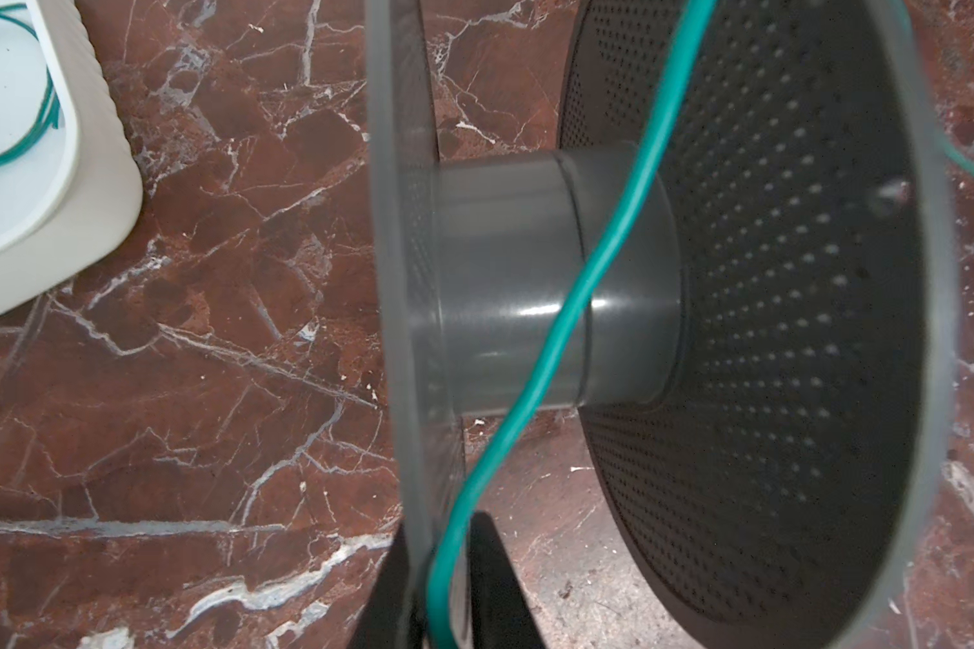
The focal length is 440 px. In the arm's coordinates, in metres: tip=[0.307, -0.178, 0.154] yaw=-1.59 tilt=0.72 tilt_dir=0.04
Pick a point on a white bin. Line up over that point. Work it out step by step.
White bin: at (99, 128)
Going straight down, the gripper lands at: (443, 543)
Error right in the image ≈ -0.195 m
Error up in the image ≈ 0.167 m
Image right, in the arm's axes = (cos(yaw), sin(yaw)) = (cos(-1.59), sin(-1.59)) = (-0.019, -1.000)
Image up, in the arm's axes = (-sin(yaw), cos(yaw)) = (1.000, -0.019)
Move = error right · image right + error up · image up = -0.195 · (-0.019, -1.000) + 0.167 · (1.000, -0.019) = (0.171, 0.192) m
Target = tip + move = (0.307, -0.178) + (0.171, 0.192) = (0.478, 0.014) m
Distance to move = √(0.171² + 0.192²) = 0.257 m
Lined up before moving (within 0.02 m)? 0.257 ≥ 0.02, so no
